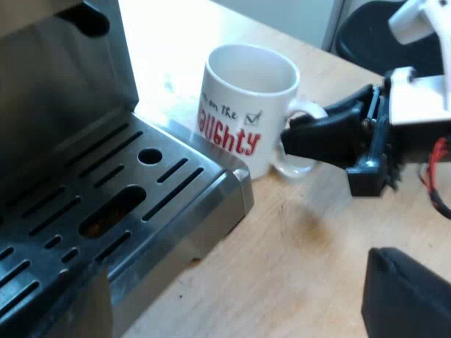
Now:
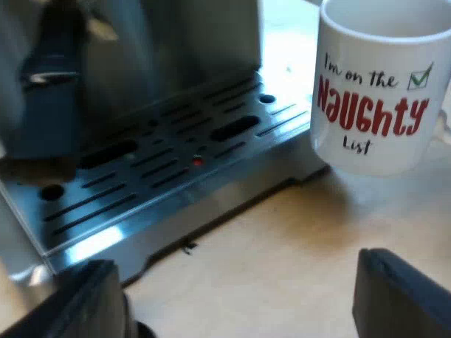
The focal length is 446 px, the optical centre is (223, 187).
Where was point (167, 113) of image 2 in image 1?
[15, 199]
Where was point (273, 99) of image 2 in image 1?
[158, 157]
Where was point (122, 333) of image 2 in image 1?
on the gripper
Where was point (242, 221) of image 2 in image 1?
[140, 328]
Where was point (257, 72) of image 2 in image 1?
[134, 114]
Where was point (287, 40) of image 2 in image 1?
[163, 43]
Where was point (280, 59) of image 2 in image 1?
[158, 71]
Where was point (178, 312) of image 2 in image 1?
out of view
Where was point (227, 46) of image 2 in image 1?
[88, 90]
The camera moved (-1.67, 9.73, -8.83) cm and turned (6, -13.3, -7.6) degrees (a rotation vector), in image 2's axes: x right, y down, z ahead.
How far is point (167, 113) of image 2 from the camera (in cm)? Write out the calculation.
In image 1: (15, 199)
Lens distortion: small
Corrected for the turn = (15, 199) rotated by (-6, 13.3, 7.6) degrees = (127, 224)
Disparity in y = 224 - 113 = 111 px
Pixels from centre = 224 - 187 = 37 px
Depth = (focal length · move down - pixels from centre · move ahead) / disparity = (446 · 9.73 - 37 · (-8.83)) / 111 = (4339.58 - (-326.71)) / 111 = 4666.29 / 111 = 42.0 cm
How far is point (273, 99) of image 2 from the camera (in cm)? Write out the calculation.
In image 1: (158, 157)
Lens distortion: small
Corrected for the turn = (158, 157) rotated by (-6, 13.3, 7.6) degrees = (263, 202)
Disparity in y = 202 - 99 = 103 px
Pixels from centre = 202 - 187 = 15 px
Depth = (focal length · move down - pixels from centre · move ahead) / disparity = (446 · 9.73 - 15 · (-8.83)) / 103 = (4339.58 - (-132.45)) / 103 = 4472.03 / 103 = 43.4 cm
